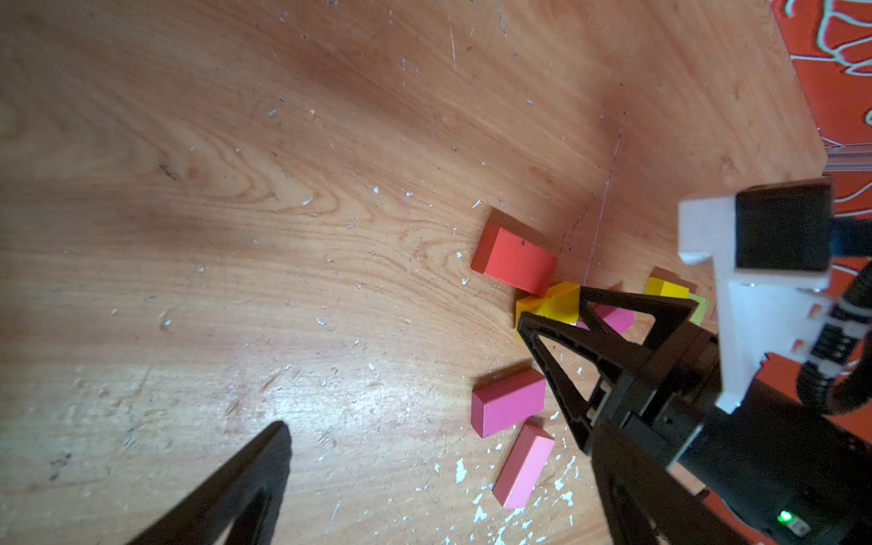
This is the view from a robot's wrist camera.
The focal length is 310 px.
Prompt: What width must the gripper clear to close on the red block at (510, 260) (centimeters)?
Response: Just about 2.9 centimeters.

Prompt: To grasp the light pink block at (531, 451), what opening width is needed (centimeters)?
Response: I'd say 3.1 centimeters.

Prompt: what depth is the red block at (510, 260) at
Answer in centimeters.
Response: Estimated at 19.5 centimeters.

Prompt: Give me the range from the camera to the light pink block at (531, 451). Answer in centimeters.
Response: Close to 24.6 centimeters.

